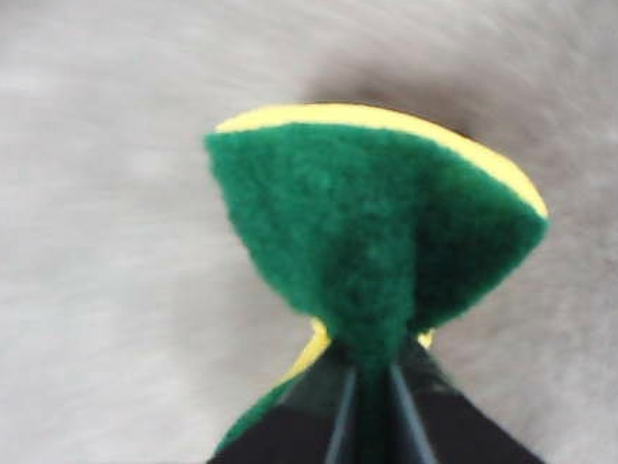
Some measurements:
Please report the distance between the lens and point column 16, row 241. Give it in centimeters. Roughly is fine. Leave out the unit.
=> 17
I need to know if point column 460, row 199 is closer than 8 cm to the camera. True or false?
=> false
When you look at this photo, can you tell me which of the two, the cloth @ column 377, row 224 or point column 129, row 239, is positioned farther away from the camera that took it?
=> point column 129, row 239
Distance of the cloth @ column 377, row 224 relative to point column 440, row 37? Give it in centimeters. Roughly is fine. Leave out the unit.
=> 6
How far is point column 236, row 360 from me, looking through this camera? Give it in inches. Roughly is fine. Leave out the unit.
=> 7
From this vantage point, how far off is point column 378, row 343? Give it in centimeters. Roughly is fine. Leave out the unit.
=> 12
